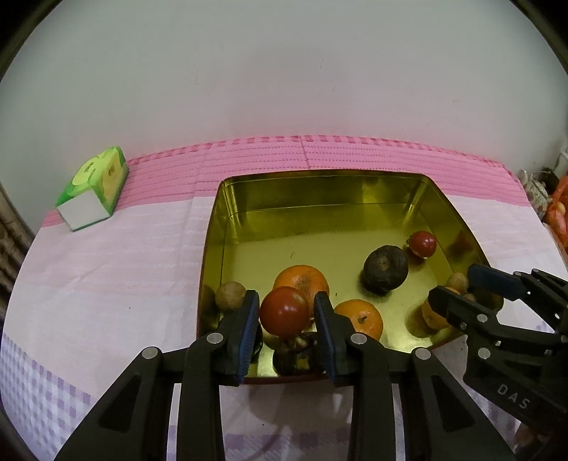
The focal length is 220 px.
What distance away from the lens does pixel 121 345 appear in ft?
0.452

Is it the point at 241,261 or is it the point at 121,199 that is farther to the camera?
the point at 121,199

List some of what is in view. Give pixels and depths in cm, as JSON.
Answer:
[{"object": "red tomato", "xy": [284, 311], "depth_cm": 10.3}, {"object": "gold tin", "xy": [320, 184], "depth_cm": 21.7}]

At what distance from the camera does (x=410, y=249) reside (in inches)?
7.53

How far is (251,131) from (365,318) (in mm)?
340

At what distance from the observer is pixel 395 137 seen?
0.356 metres

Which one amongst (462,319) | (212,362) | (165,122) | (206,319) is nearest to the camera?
(212,362)

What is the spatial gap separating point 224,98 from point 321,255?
0.297 meters

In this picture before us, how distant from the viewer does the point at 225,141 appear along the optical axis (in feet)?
1.145

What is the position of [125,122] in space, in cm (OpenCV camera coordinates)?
(-30.0, -22.1, 28.6)

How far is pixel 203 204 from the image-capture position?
0.245m

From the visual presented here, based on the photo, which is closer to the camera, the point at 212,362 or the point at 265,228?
the point at 212,362

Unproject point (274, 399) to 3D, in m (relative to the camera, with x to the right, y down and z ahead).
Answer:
(-0.007, 0.111, 0.122)

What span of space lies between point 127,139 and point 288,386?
0.468m

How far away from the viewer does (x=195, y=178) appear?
0.285 meters

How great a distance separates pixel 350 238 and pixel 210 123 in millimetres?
300

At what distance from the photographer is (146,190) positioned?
10.80 inches

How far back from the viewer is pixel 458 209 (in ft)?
0.798
